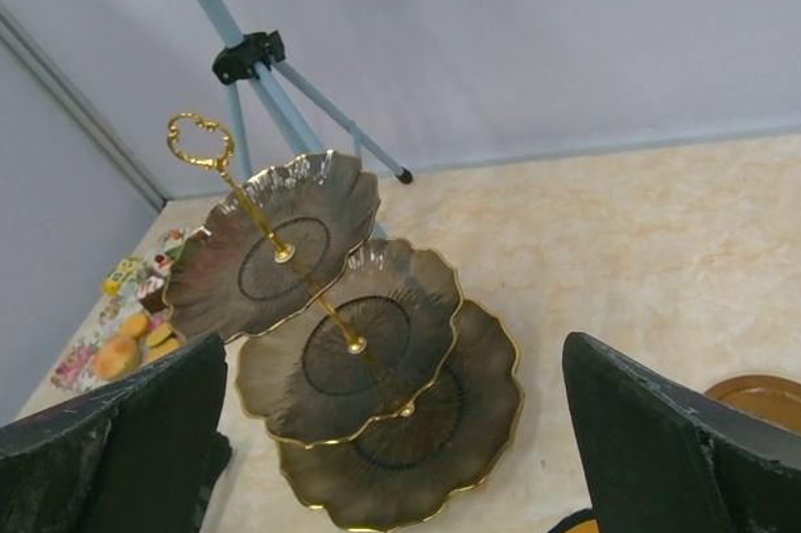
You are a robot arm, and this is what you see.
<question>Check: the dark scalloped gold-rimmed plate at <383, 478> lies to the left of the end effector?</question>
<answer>yes</answer>
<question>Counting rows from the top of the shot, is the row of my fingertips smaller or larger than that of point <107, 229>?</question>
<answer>The row number is larger for the fingertips.</answer>
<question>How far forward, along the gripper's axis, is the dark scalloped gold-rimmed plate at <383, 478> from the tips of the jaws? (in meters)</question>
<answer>0.104 m ahead.</answer>
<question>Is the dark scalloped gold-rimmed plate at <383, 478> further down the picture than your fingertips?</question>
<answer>Yes.</answer>
